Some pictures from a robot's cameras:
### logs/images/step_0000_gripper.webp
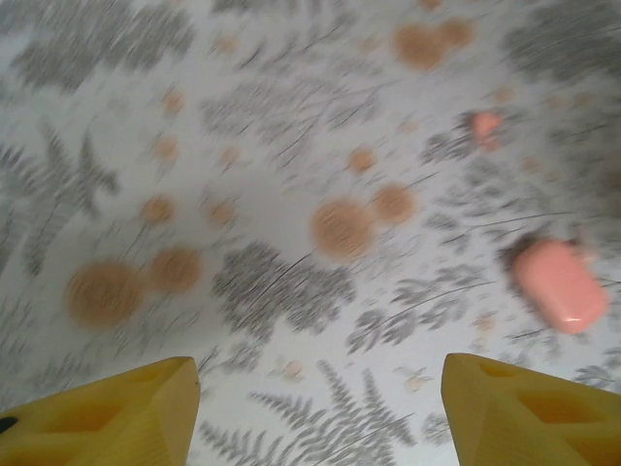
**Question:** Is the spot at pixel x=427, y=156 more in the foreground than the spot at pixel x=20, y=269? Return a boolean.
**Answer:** False

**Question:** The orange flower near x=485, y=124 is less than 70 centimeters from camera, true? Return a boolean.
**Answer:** True

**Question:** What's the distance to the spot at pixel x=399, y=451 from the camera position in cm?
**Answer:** 21.4 centimeters.

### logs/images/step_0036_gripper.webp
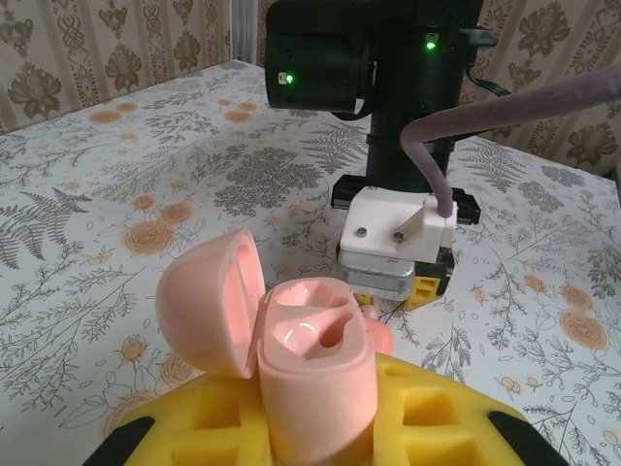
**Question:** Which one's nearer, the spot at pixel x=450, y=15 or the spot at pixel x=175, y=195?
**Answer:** The spot at pixel x=450, y=15.

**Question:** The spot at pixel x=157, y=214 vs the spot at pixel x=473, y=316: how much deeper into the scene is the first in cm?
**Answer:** 5.1 centimeters.

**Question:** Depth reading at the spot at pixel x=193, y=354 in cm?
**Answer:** 6.2 centimeters.

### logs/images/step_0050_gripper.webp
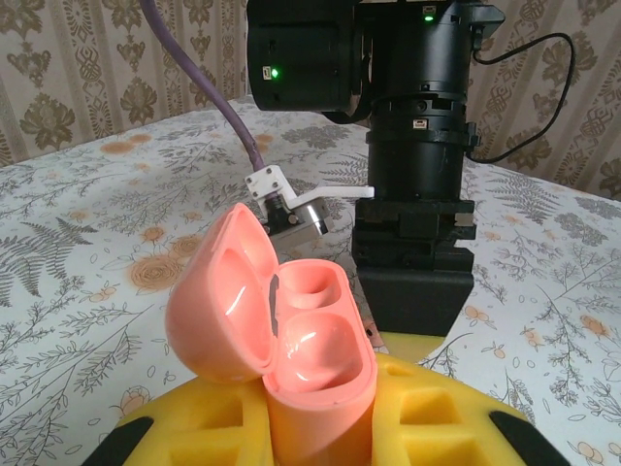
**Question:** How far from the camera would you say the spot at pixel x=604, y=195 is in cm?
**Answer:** 59.3 centimeters.

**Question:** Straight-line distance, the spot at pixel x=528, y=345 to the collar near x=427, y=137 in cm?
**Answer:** 19.8 centimeters.

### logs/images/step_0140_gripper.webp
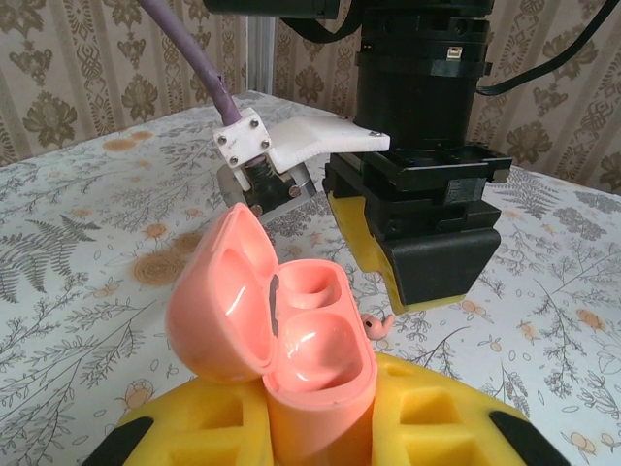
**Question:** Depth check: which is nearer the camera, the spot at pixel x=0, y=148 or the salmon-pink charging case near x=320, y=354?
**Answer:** The salmon-pink charging case near x=320, y=354.

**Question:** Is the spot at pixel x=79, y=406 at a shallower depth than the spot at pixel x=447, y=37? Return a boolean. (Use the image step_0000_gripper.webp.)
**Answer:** True

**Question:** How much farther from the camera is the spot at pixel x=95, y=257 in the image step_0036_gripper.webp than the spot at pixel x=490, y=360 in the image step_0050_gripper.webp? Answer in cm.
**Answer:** 4.7 centimeters.

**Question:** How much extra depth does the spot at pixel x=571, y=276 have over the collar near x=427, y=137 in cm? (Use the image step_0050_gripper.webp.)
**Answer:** 17.2 centimeters.

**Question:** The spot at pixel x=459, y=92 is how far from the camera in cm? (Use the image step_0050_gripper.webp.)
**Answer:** 20.8 centimeters.

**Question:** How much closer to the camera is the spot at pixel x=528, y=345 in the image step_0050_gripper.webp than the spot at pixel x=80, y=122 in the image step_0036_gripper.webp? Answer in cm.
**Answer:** 20.2 centimeters.

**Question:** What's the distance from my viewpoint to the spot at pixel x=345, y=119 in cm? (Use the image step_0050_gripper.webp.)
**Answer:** 24.6 centimeters.

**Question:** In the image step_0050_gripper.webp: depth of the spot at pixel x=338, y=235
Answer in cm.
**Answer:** 39.0 centimeters.

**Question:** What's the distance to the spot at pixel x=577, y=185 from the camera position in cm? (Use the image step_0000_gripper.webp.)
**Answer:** 29.0 centimeters.

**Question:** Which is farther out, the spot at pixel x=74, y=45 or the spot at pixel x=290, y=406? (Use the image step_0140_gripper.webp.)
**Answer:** The spot at pixel x=74, y=45.

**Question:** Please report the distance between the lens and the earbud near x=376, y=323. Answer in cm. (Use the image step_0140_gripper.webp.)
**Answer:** 27.8 centimeters.

